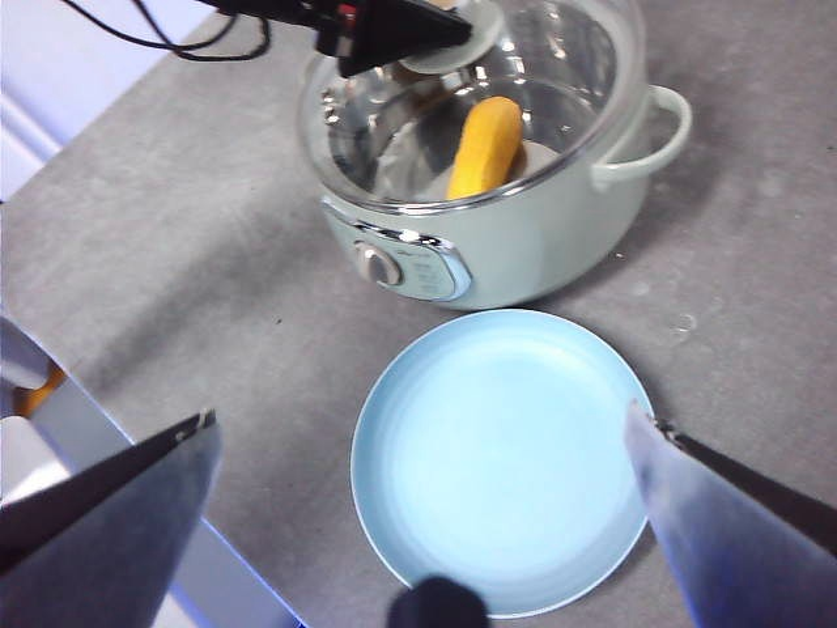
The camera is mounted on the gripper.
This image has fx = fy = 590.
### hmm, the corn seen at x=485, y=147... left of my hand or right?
The answer is right.

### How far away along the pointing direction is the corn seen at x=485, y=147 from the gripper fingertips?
The corn seen at x=485, y=147: 32.4 cm.

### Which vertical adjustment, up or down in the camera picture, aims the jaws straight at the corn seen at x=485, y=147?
Move the hand up.

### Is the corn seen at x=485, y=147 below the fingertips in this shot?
No.

